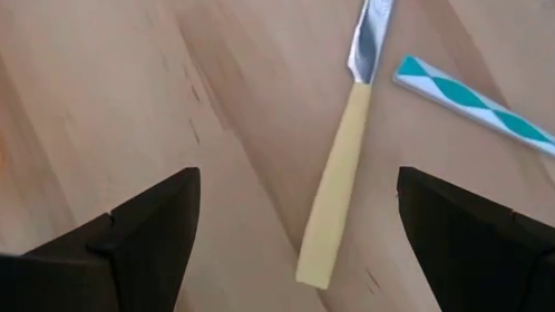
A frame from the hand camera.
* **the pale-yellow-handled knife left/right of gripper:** right
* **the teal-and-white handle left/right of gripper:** right
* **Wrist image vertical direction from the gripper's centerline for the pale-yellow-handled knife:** down
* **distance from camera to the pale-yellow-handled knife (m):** 0.198
